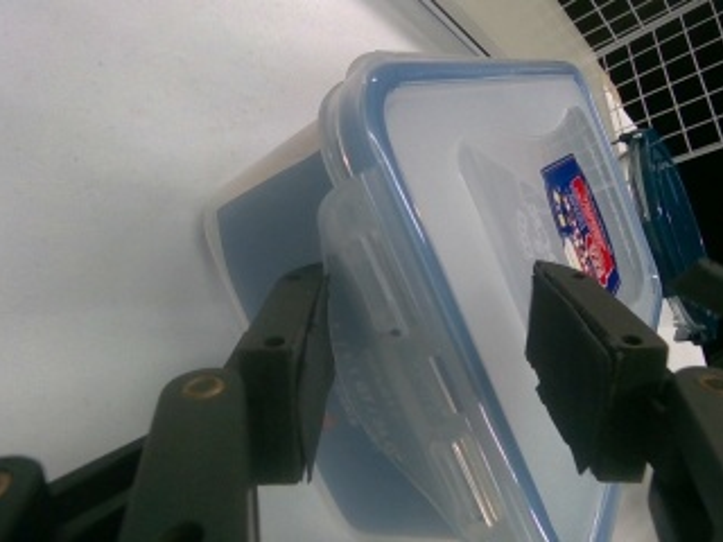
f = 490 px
Q1. How far from the camera would you say the spot at pixel x=382, y=312 is?
Options: 4.2 cm | 8.4 cm
A1. 8.4 cm

Q2. If you measured from the camera, would the spot at pixel x=523, y=109 or the spot at pixel x=378, y=118 be closer?
Options: the spot at pixel x=523, y=109 | the spot at pixel x=378, y=118
A2. the spot at pixel x=378, y=118

Q3. I want the depth gap: how far behind the spot at pixel x=172, y=125 is the spot at pixel x=321, y=95?
Options: 2.9 cm | 5.0 cm
A3. 5.0 cm

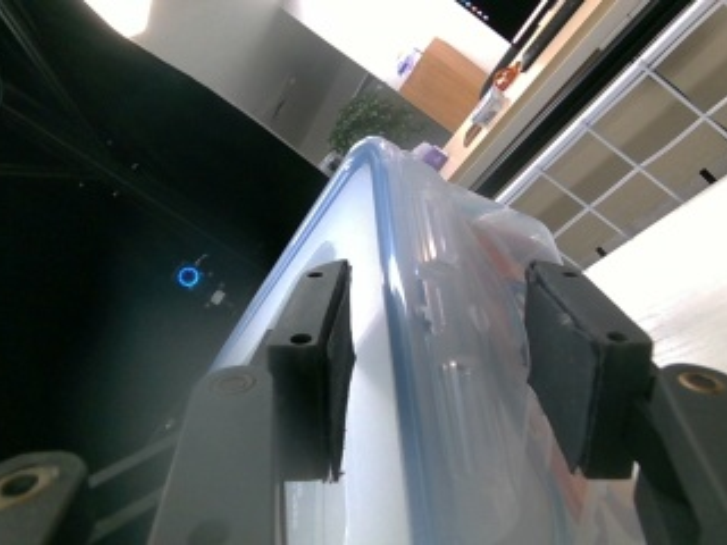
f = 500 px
Q4. How far from the camera would you say the spot at pixel x=453, y=482 is?
Options: 5.6 cm | 8.3 cm | 3.7 cm | 12.3 cm
A4. 8.3 cm

Q5. I want the depth gap: how far behind the spot at pixel x=55, y=223 is the spot at pixel x=385, y=121?
Options: 123.7 cm | 235.7 cm
A5. 235.7 cm

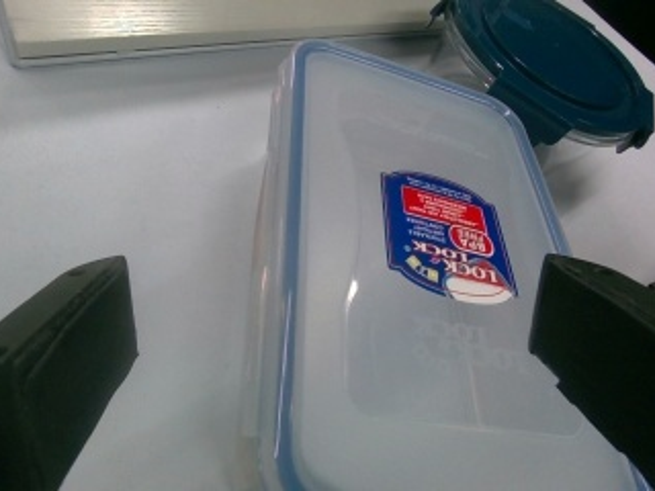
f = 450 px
Q6. How far from the camera would you say the spot at pixel x=633, y=436 is?
Options: 4.7 cm | 19.1 cm | 7.5 cm | 12.0 cm
A6. 7.5 cm

Q7. I want the depth gap: how far behind the spot at pixel x=121, y=246 is the spot at pixel x=551, y=138?
Options: 7.3 cm | 3.5 cm
A7. 7.3 cm

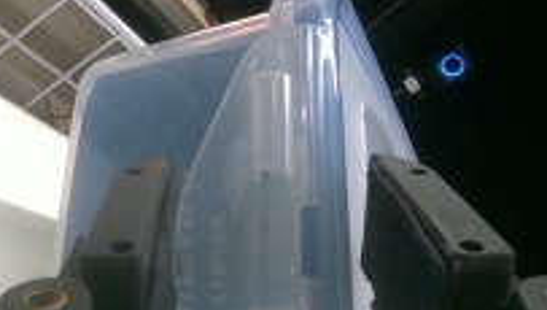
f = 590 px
Q8. How far from the camera would you say the spot at pixel x=227, y=230 is?
Options: 11.2 cm | 5.4 cm
A8. 11.2 cm

Q9. I want the depth gap: how far behind the spot at pixel x=375, y=184 is the spot at pixel x=381, y=28?
Options: 123.9 cm | 202.0 cm
A9. 123.9 cm

